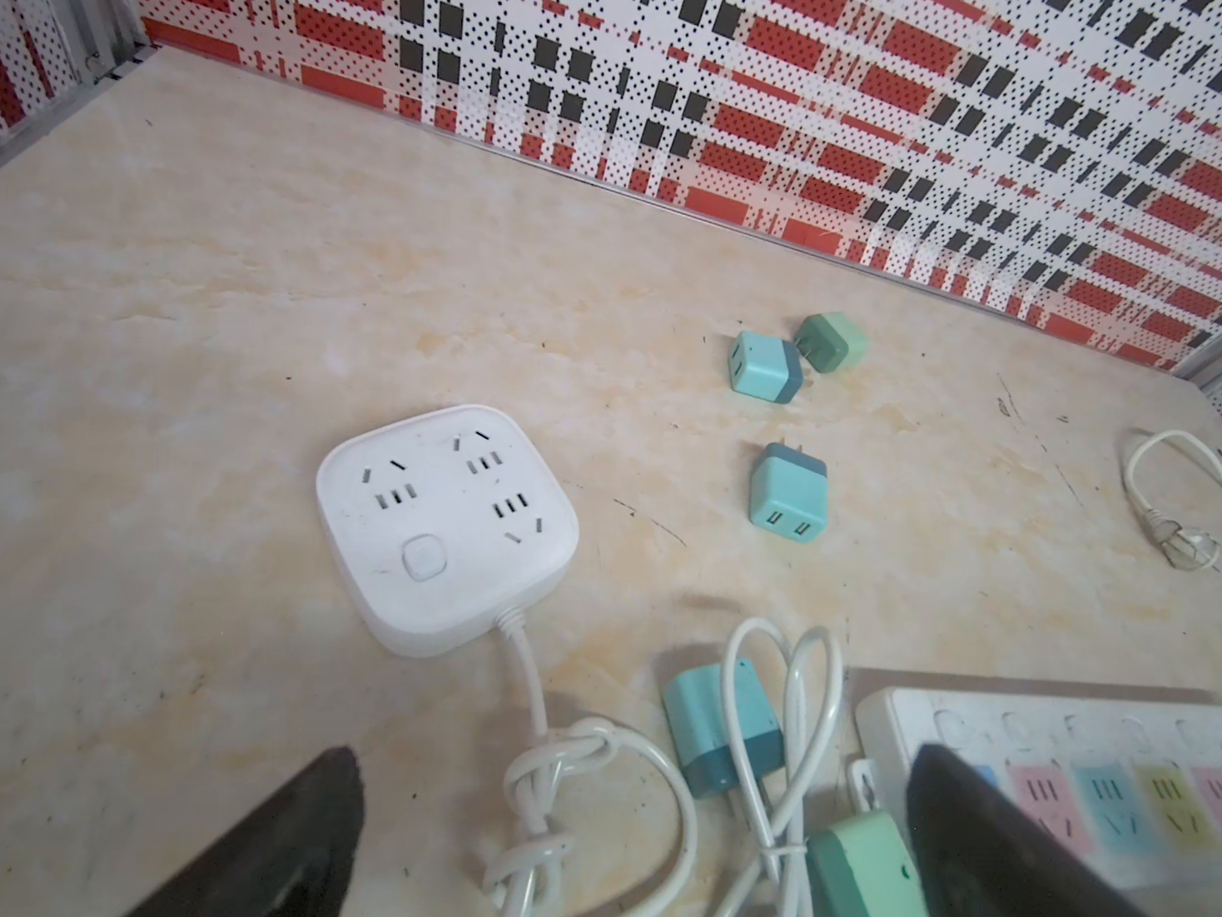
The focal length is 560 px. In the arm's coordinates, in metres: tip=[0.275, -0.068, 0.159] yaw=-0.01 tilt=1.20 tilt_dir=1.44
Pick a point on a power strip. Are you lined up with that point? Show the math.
Power strip: pixel (1179, 794)
Going straight down, the gripper lands at: (517, 884)
Offset right in the image ≈ 0.331 m
Offset up in the image ≈ 0.042 m
Image right, in the arm's axes = (cos(yaw), sin(yaw)) = (cos(-0.01), sin(-0.01)) = (1.000, -0.010)
Image up, in the arm's axes = (-sin(yaw), cos(yaw)) = (0.010, 1.000)
Move = offset right · image right + offset up · image up = 0.331 · (1.000, -0.010) + 0.042 · (0.010, 1.000) = (0.331, 0.039) m
Goal = tip + move = (0.275, -0.068) + (0.331, 0.039) = (0.606, -0.029) m
Length of the move = √(0.331² + 0.039²) = 0.333 m
Lined up (within 0.02 m)? 0.333 ≥ 0.02, so no
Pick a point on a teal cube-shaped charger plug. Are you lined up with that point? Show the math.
Teal cube-shaped charger plug: pixel (791, 475)
Going straight down, the gripper lands at: (517, 884)
Offset right in the image ≈ 0.139 m
Offset up in the image ≈ 0.190 m
Image right, in the arm's axes = (cos(yaw), sin(yaw)) = (cos(-0.01), sin(-0.01)) = (1.000, -0.010)
Image up, in the arm's axes = (-sin(yaw), cos(yaw)) = (0.010, 1.000)
Move = offset right · image right + offset up · image up = 0.139 · (1.000, -0.010) + 0.190 · (0.010, 1.000) = (0.141, 0.189) m
Goal = tip + move = (0.275, -0.068) + (0.141, 0.189) = (0.416, 0.121) m
Length of the move = √(0.141² + 0.189²) = 0.236 m
Lined up (within 0.02 m)? 0.236 ≥ 0.02, so no
